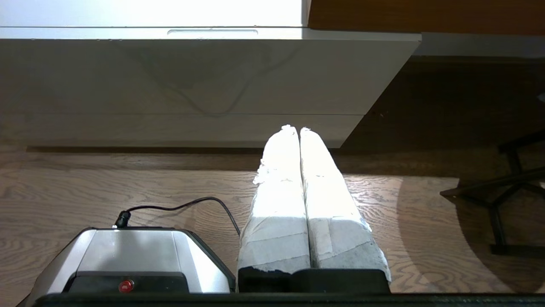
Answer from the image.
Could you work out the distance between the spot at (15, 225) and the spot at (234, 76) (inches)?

Approximately 37.4 inches.

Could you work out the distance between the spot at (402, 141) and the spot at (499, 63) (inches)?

Approximately 19.7 inches.

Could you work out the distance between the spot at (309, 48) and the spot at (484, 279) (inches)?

Approximately 35.4 inches.

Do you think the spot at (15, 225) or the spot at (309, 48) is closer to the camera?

The spot at (309, 48).

